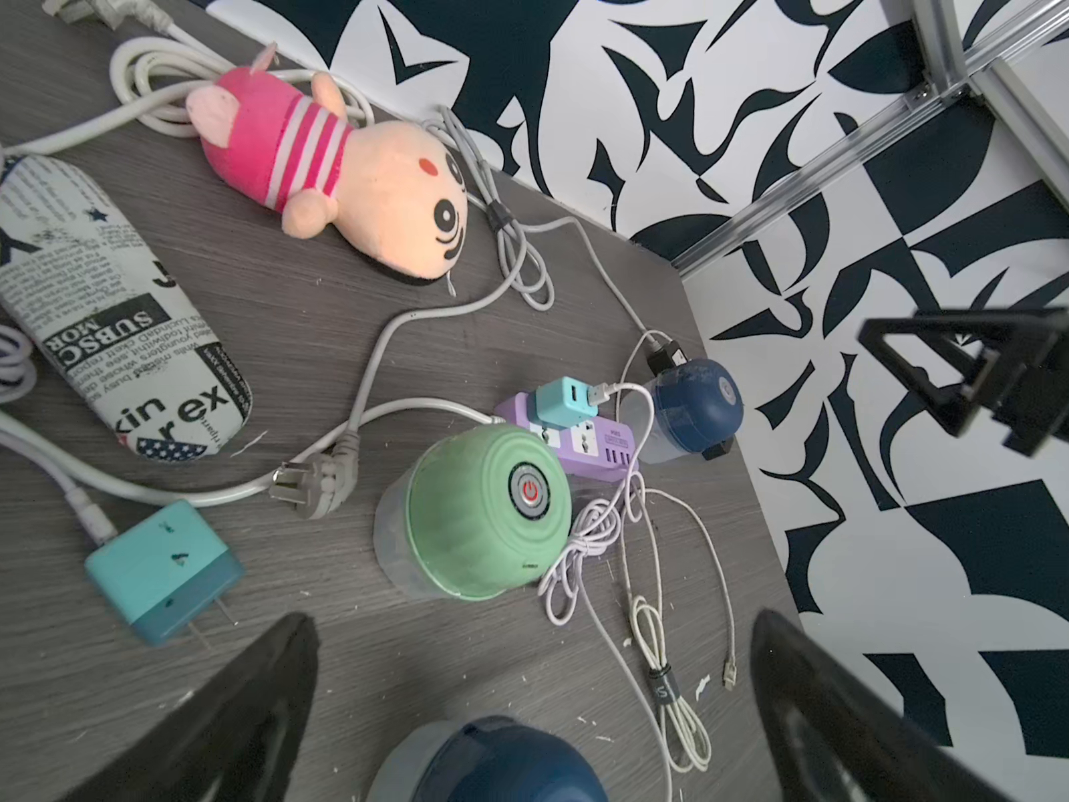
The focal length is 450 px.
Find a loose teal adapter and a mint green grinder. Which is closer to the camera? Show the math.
Loose teal adapter: pixel (164, 572), depth ≈ 19.1 cm
Mint green grinder: pixel (481, 513), depth ≈ 21.3 cm
Compare the depths: 19.1 < 21.3
Closer to the camera: loose teal adapter
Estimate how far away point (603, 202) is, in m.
0.692
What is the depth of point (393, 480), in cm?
30.9
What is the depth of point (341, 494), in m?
0.262
